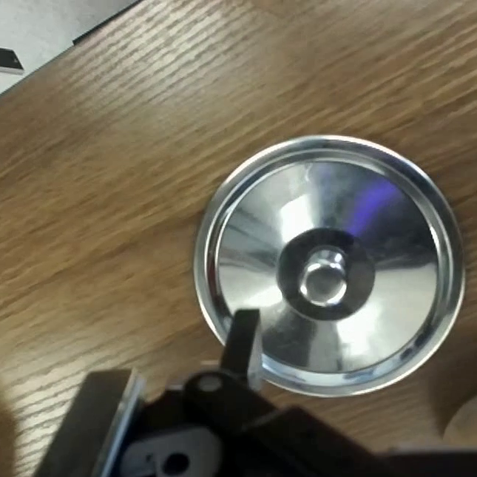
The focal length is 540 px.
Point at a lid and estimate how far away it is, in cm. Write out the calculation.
Position in the image: (330, 252)
Edge pixels: (194, 265), (462, 265)
Apparent size = 462 − 194 = 268 px
True size ≈ 9.9 cm
Distance = focal length × true size / apparent size = 540 × 9.9 / 268 = 19.9 cm
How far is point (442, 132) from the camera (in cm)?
18.2
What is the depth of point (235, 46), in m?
0.183
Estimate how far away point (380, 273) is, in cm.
19.6
